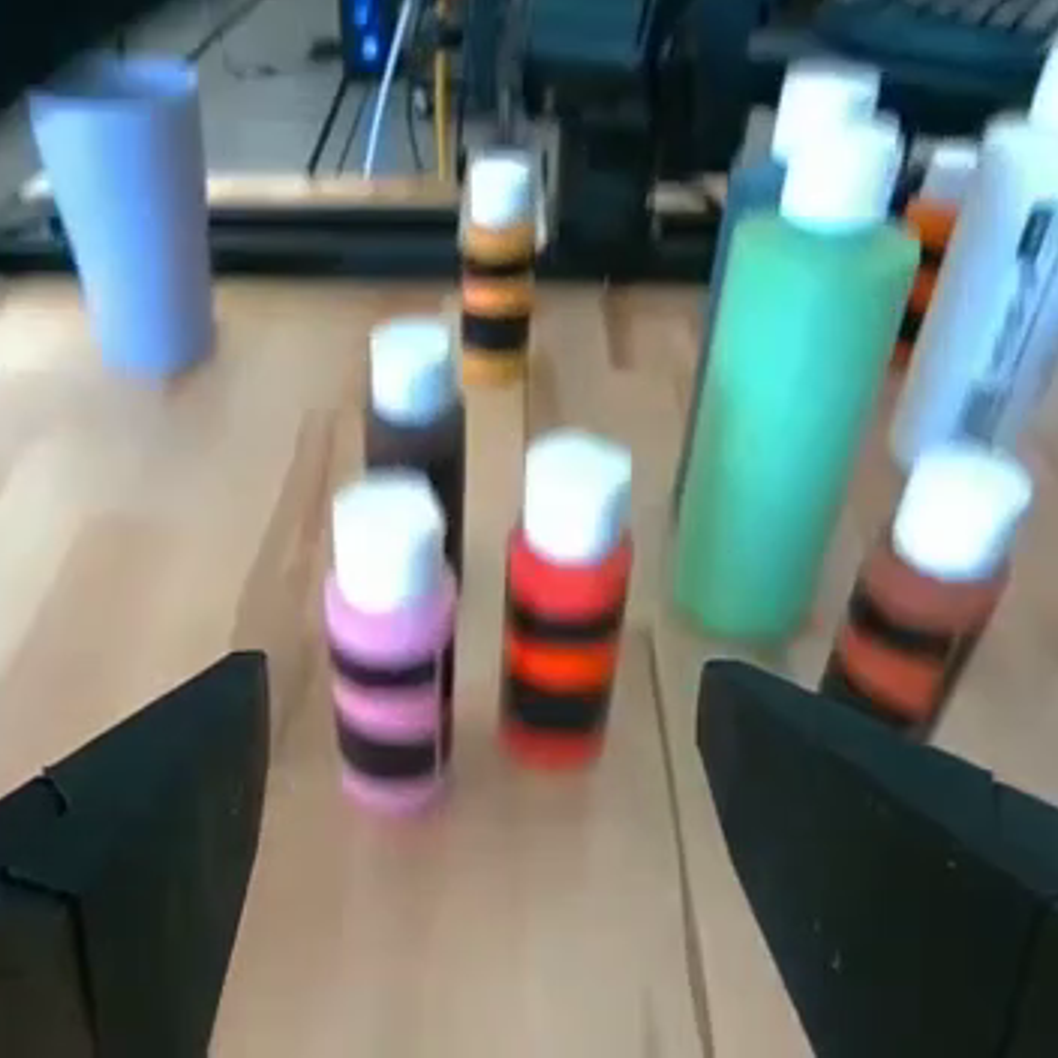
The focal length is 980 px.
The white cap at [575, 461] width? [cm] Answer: 2.5 centimeters
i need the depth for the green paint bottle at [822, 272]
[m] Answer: 0.250 meters
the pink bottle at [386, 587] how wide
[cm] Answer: 3.0 centimeters
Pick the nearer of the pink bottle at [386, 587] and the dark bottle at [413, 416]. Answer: The pink bottle
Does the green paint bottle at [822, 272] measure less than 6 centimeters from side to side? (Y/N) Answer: Y
